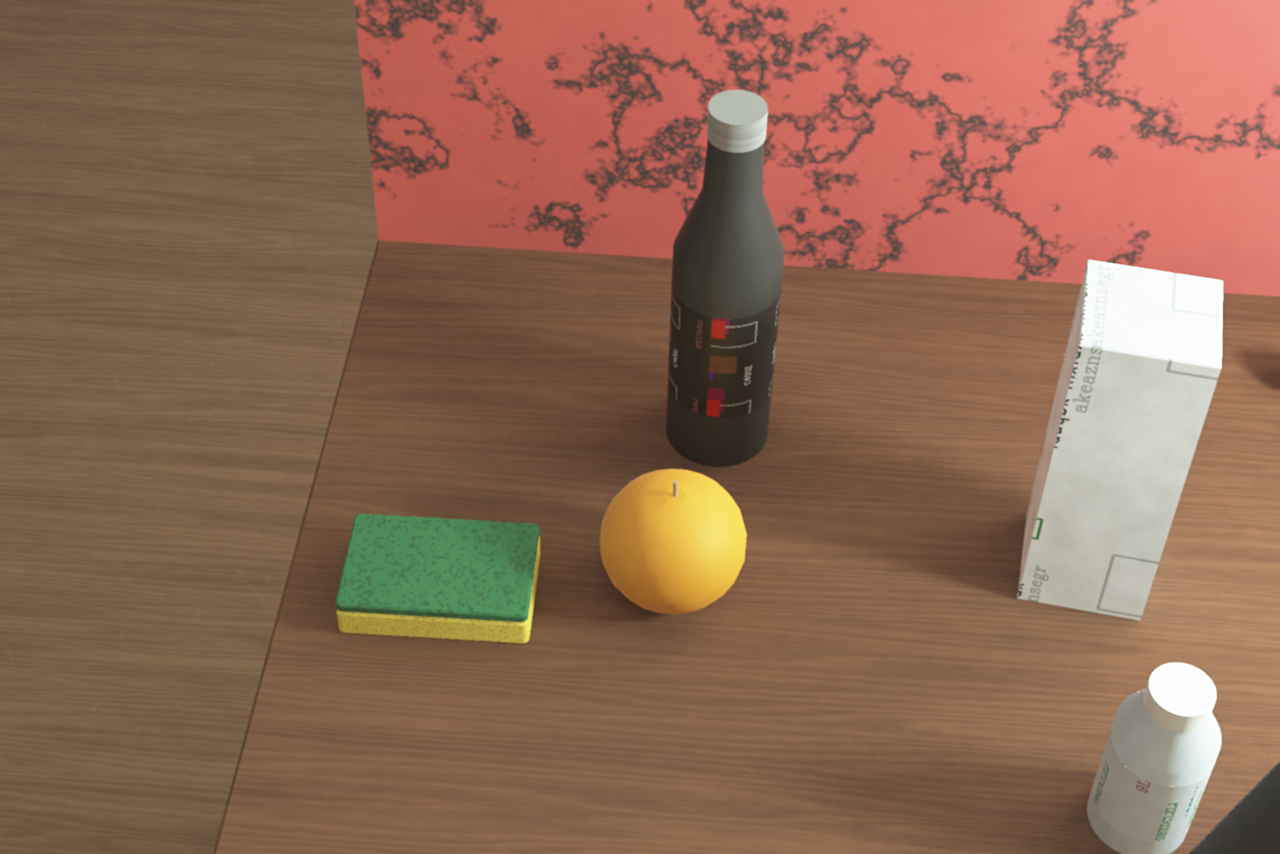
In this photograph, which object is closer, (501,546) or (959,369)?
(501,546)

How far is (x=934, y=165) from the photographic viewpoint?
122.6 centimetres

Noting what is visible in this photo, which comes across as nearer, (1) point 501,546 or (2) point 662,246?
(1) point 501,546

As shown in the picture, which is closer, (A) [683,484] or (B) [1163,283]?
(B) [1163,283]

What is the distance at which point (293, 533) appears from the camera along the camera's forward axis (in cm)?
203.2

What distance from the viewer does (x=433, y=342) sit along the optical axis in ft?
3.858

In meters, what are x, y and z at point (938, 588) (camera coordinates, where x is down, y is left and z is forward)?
(0.088, -0.163, 1.044)

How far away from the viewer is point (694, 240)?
3.301ft

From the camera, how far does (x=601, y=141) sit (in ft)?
4.042

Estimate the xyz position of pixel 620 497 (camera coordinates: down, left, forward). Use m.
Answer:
(0.037, 0.010, 1.005)

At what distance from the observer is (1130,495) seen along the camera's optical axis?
0.967 meters

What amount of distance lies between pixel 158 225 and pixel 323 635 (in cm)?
148.5

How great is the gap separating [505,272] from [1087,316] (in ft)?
1.410

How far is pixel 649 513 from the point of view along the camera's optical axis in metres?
0.986

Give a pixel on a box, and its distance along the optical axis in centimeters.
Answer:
[1120, 437], 94.1 centimeters

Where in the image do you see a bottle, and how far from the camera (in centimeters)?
[725,296], 101.3 centimeters

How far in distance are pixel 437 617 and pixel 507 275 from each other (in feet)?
0.970

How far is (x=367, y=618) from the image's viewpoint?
1003 millimetres

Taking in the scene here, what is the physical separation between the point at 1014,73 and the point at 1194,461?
26.1 cm
